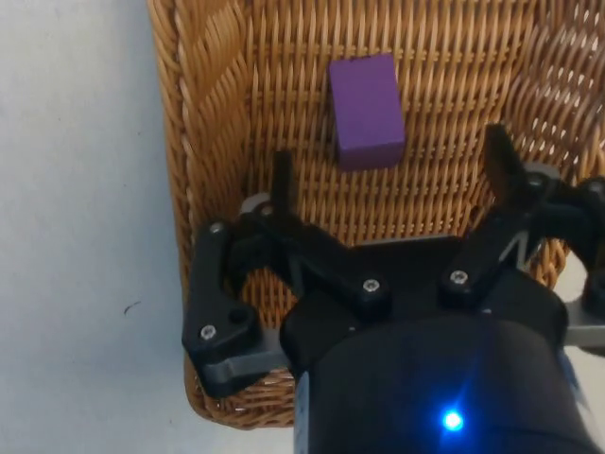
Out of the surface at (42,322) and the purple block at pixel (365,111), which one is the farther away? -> The surface at (42,322), I'd say.
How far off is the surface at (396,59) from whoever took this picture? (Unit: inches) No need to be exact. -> 10 inches or so.
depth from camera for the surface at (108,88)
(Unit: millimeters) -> 284 millimeters or so.
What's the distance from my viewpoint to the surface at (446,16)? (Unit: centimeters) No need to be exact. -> Looks like 26 centimeters.
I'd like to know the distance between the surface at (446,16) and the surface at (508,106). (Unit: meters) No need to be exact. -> Close to 0.06 meters.
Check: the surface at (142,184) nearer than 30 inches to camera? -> Yes
